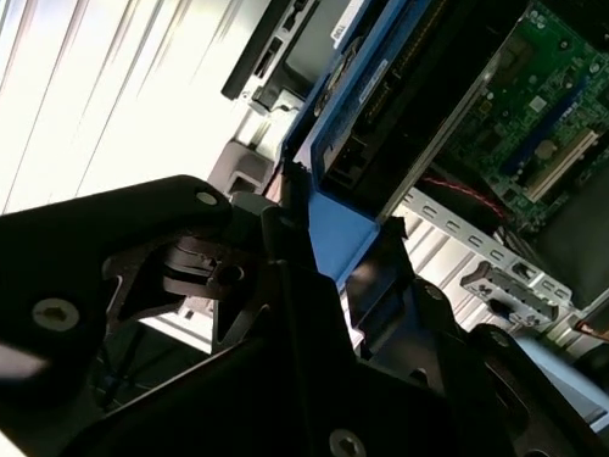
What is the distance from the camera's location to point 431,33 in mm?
128

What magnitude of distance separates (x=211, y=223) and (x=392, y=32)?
0.261ft

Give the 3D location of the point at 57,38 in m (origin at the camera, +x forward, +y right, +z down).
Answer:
(0.460, -0.232, -0.179)

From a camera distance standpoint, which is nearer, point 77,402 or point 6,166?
point 77,402

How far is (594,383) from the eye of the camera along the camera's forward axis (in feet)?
2.01

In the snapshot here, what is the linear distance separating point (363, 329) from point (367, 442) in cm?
6.4

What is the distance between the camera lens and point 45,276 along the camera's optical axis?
70mm

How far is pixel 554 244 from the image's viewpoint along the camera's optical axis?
19.08 inches

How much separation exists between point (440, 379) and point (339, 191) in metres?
0.06

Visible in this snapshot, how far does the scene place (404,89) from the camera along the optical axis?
13.2 cm

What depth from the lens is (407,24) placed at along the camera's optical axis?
5.24 inches

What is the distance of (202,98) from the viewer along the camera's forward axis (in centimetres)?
48.3

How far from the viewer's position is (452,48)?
129mm

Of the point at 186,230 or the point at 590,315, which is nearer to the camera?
the point at 186,230

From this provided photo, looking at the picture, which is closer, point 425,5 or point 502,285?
point 425,5

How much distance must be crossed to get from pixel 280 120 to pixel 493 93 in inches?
9.66

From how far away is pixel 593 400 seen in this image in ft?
2.00

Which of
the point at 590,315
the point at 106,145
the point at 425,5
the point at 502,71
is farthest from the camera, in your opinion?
the point at 106,145

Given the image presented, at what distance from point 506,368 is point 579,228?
1.381 ft

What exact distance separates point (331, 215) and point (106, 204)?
0.201 feet

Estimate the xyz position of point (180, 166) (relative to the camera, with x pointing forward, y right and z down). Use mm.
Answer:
(516, -131, -66)

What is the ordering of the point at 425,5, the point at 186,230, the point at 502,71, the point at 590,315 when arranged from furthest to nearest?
the point at 502,71, the point at 590,315, the point at 425,5, the point at 186,230

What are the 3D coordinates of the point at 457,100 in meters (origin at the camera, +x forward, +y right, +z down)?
(0.133, 0.042, -0.035)
